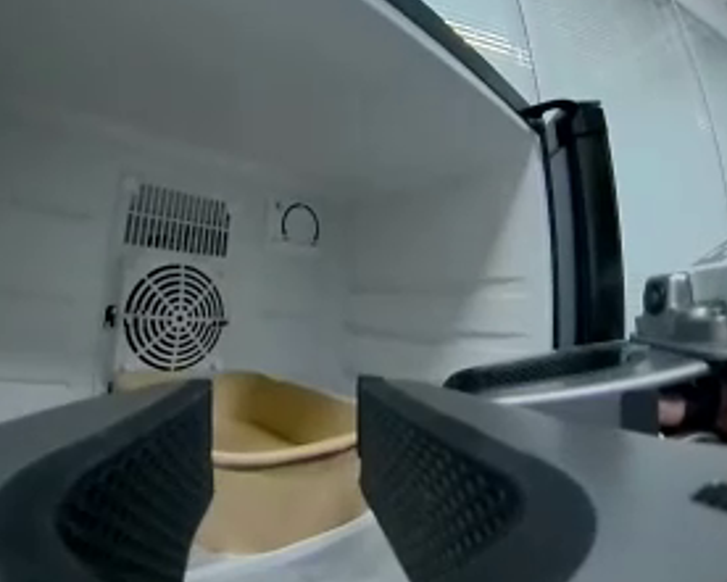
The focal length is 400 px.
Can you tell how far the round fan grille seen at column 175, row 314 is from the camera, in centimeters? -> Around 27.6 cm.
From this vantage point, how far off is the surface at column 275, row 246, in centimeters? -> Around 35.7 cm.
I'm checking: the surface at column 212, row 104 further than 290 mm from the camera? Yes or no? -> No.
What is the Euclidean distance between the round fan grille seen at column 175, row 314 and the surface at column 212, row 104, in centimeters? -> Around 15.7 cm.
